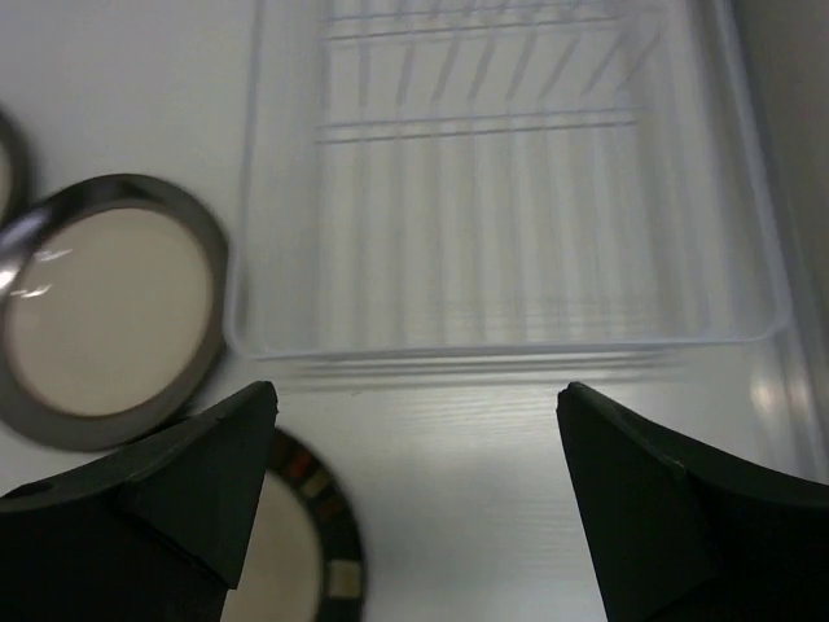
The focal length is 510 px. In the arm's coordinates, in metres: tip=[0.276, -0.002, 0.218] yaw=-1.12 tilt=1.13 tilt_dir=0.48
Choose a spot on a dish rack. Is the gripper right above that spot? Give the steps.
Dish rack: pixel (482, 175)
Going straight down, the gripper lands at: (434, 432)
Error right in the picture ~ 0.043 m
Error up in the picture ~ 0.208 m
Picture right, in the arm's axes = (cos(yaw), sin(yaw)) = (cos(-1.12), sin(-1.12)) = (0.436, -0.900)
Picture up, in the arm's axes = (-sin(yaw), cos(yaw)) = (0.900, 0.436)
Move = error right * picture right + error up * picture up = 0.043 * (0.436, -0.900) + 0.208 * (0.900, 0.436) = (0.206, 0.052) m
Goal = tip + move = (0.276, -0.002) + (0.206, 0.052) = (0.482, 0.050) m
Distance to move = sqrt(0.206**2 + 0.052**2) = 0.212 m
Lined up (within 0.02 m)? 0.212 >= 0.02, so no
